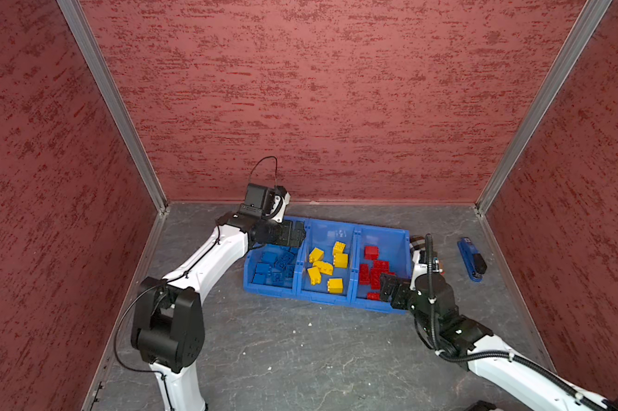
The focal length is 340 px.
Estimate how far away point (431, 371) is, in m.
0.865
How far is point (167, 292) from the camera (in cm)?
52.4
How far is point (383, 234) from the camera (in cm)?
112.9
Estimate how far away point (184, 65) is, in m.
0.884
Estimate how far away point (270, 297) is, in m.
0.993
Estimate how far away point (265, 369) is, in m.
0.867
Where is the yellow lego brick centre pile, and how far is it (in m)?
(340, 260), 1.049 m
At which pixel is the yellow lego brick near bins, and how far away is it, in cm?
(338, 253), 106.7 cm
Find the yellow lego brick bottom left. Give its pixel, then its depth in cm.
(335, 285), 98.9 cm
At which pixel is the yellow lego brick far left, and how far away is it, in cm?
(324, 267), 104.0 cm
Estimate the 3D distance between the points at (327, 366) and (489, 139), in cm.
84.6
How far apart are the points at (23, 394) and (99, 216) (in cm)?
44.2
